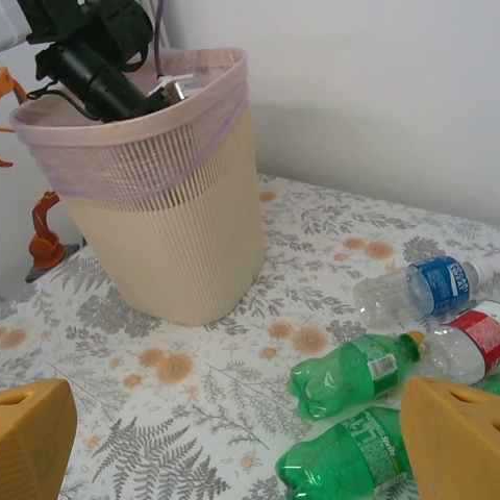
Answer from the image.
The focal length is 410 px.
Q1. Because of the bottle near (370, 365), which side of the frame is the safe lane, left or right?
A1. left

Q2. If the robot grabbed at the view's centre and missed the bottle near (370, 365), on which side of the bottle near (370, 365) did that attempt land, right or left?
A2. left

